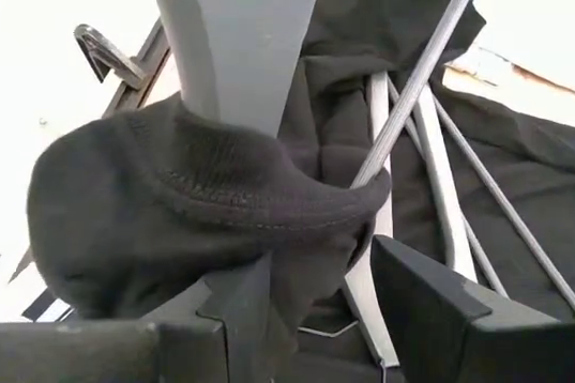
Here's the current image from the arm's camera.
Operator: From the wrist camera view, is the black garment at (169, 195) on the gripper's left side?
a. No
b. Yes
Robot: b
